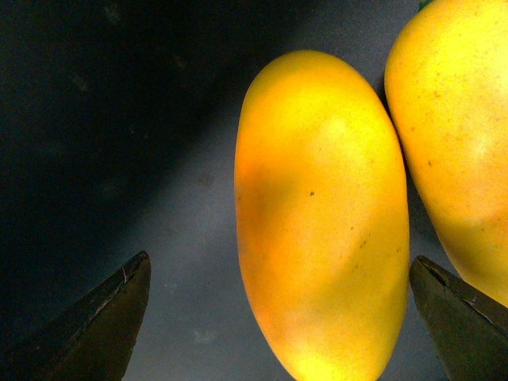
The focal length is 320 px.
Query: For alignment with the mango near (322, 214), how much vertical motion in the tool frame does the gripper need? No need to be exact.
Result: Up by 23 millimeters.
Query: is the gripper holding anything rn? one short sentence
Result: It doesn't look like it has a firm grip, but its open fingers are on either side of a yellow mango.
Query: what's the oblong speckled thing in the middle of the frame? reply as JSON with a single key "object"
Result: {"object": "mango"}
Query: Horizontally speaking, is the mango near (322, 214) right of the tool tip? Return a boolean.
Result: True
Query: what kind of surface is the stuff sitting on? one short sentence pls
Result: It's a plain, dark grey surface, mostly in shadow on the left.
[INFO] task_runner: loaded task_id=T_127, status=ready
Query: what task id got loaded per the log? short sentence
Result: The loaded task id is T_127.
